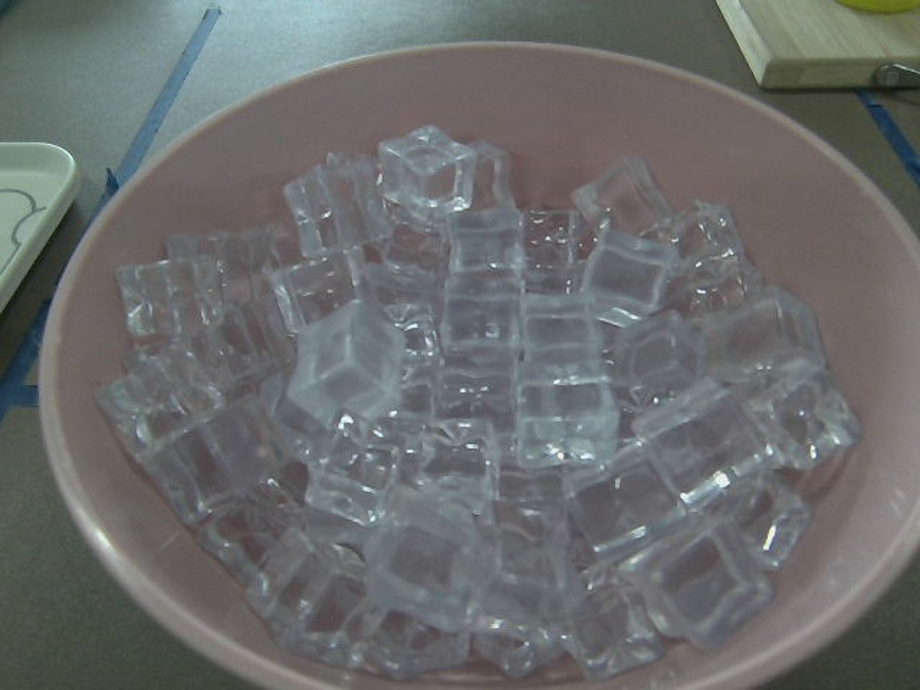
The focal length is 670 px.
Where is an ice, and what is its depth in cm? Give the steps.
Position in the image: (350, 351)
Edges: (341, 409), (353, 300)
Span in pixels = sqrt((353 - 341)^2 + (409 - 300)^2) = 110 px
Real span: about 2.8 cm
Distance from the camera = focal length * real span / span in pixels = 670 * 2.8 / 110 = 17.1 cm
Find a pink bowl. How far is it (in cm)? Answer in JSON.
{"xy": [569, 108], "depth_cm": 22.7}
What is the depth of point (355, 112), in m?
0.221
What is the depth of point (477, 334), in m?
0.189
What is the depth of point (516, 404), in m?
0.177
